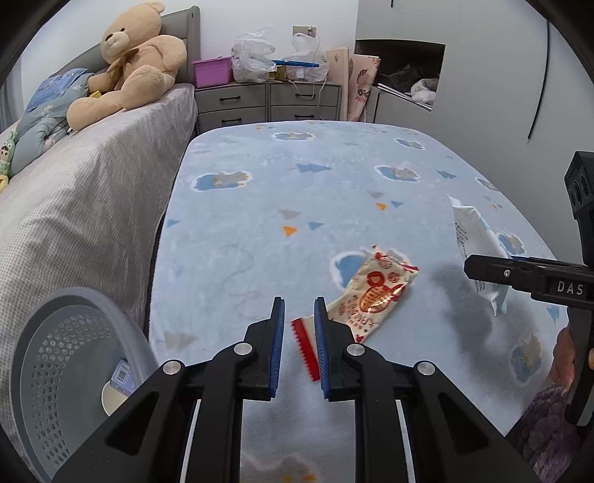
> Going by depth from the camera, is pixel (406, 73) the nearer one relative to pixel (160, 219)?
Nope.
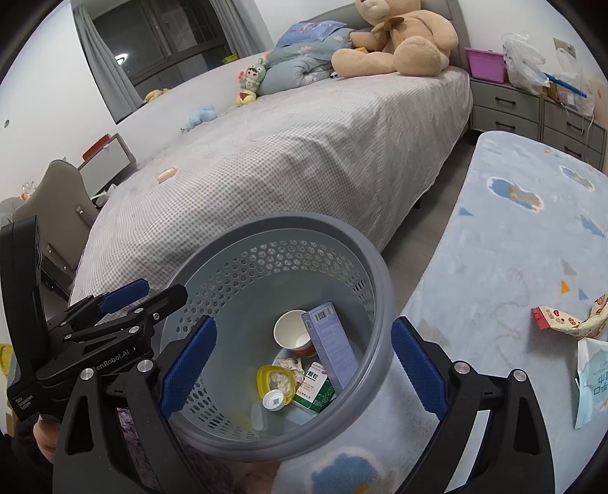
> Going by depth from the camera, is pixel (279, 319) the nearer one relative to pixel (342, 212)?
Yep.
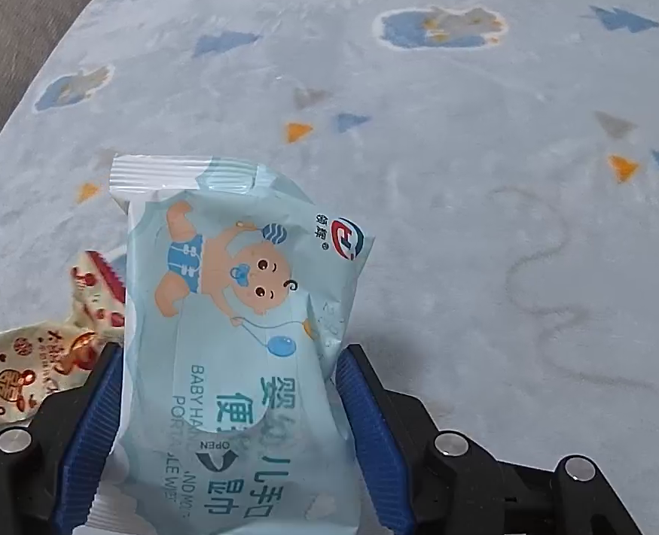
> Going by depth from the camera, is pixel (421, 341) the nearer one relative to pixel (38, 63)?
Yep.
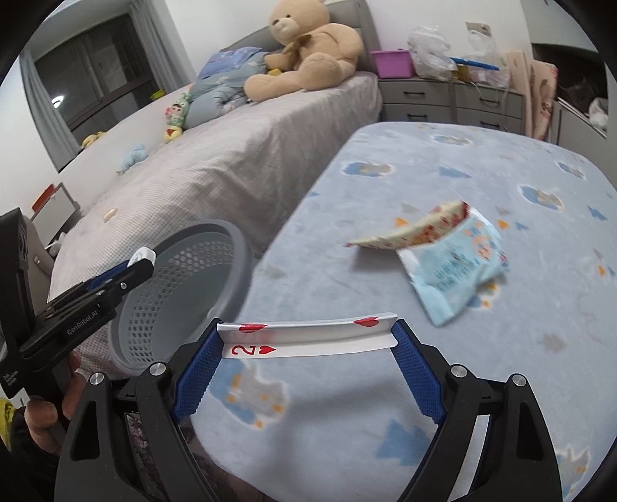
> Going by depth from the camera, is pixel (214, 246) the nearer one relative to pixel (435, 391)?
Nope.
